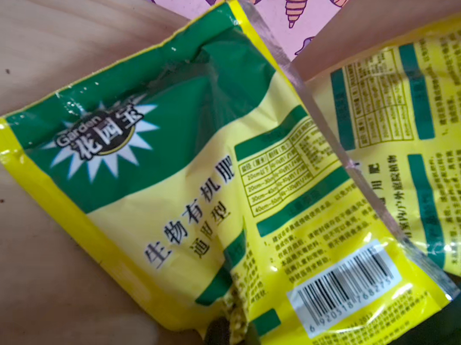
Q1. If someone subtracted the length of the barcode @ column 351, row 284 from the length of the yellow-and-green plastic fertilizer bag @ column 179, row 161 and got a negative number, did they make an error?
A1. yes

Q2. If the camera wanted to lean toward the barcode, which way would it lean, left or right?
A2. right

